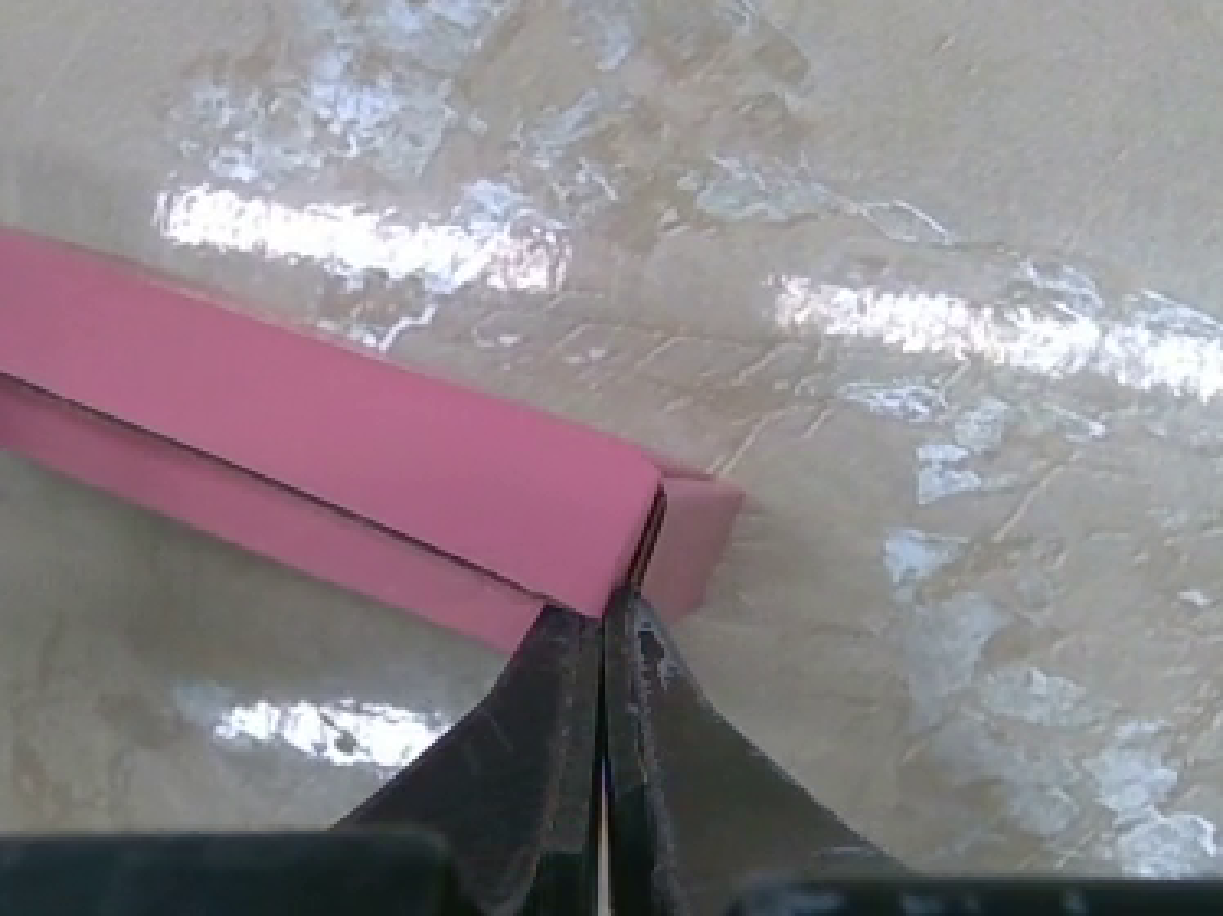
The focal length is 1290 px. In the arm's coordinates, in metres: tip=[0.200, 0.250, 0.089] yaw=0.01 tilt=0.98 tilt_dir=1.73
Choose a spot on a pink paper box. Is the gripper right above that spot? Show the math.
Pink paper box: at (452, 502)
Going straight down, the gripper lands at: (702, 613)
Offset right in the picture ~ -0.015 m
Offset up in the picture ~ 0.014 m
Picture right, in the arm's axes = (cos(yaw), sin(yaw)) = (cos(0.01), sin(0.01)) = (1.000, 0.010)
Picture up, in the arm's axes = (-sin(yaw), cos(yaw)) = (-0.010, 1.000)
Move = offset right * picture right + offset up * picture up = -0.015 * (1.000, 0.010) + 0.014 * (-0.010, 1.000) = (-0.015, 0.014) m
Target = tip + move = (0.200, 0.250) + (-0.015, 0.014) = (0.185, 0.264) m
Distance to move = sqrt((-0.015)**2 + 0.014**2) = 0.021 m
Lined up (within 0.02 m)? 0.021 >= 0.02, so no
